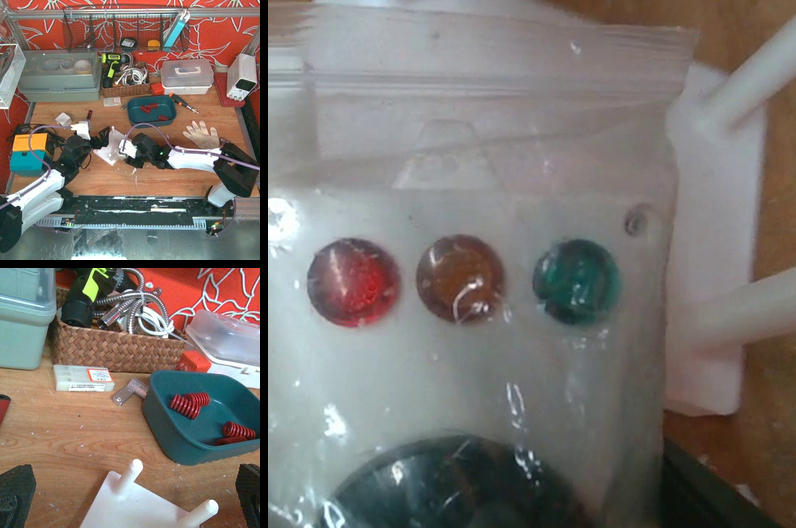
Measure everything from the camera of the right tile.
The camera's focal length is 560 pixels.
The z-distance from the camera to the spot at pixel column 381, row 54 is 17.0 centimetres.
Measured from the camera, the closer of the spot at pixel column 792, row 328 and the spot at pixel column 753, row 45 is the spot at pixel column 792, row 328.
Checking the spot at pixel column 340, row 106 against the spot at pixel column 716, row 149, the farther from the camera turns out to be the spot at pixel column 716, row 149.
